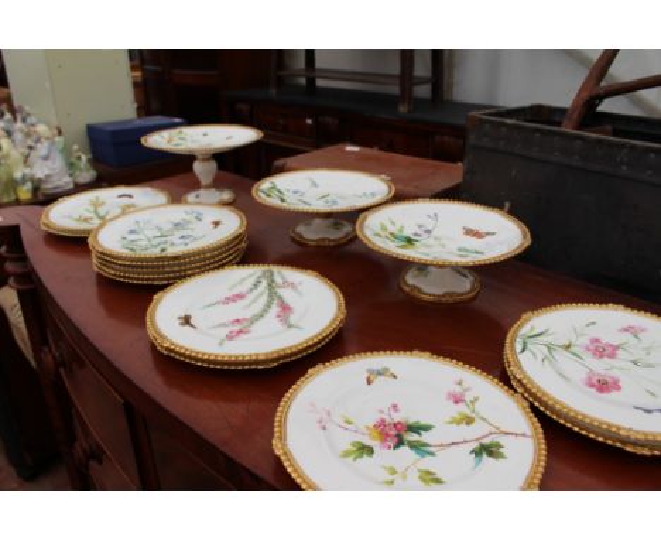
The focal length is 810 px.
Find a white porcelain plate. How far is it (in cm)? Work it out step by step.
Pixel: (407, 429)
Edge pixels: (277, 417), (543, 437)
Apparent size = sqrt((543 - 277)^2 + (437 - 417)^2) = 267 px
True size: about 26.0 cm
Depth = focal length * true size / apparent size = 810 * 26.0 / 267 = 78.9 cm
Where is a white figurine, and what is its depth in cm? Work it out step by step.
Pixel: (50, 161)
Edge pixels: (41, 125), (55, 192)
Apparent size = sqrt((55 - 41)^2 + (192 - 125)^2) = 68 px
True size: about 16.4 cm
Depth = focal length * true size / apparent size = 810 * 16.4 / 68 = 195.4 cm
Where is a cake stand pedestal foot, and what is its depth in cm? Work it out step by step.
Pixel: (439, 283)
Edge pixels: (400, 280), (479, 286)
Apparent size = sqrt((479 - 400)^2 + (286 - 280)^2) = 79 px
True size: about 10.1 cm
Depth = focal length * true size / apparent size = 810 * 10.1 / 79 = 103.6 cm
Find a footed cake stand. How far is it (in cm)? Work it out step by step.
Pixel: (442, 243)
Edge pixels: (360, 238), (527, 246)
Apparent size = sqrt((527 - 360)^2 + (246 - 238)^2) = 167 px
True size: about 21.4 cm
Depth = focal length * true size / apparent size = 810 * 21.4 / 167 = 103.8 cm
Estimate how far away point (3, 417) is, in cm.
167.8
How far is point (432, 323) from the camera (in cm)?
96.8
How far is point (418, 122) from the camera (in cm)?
220.1
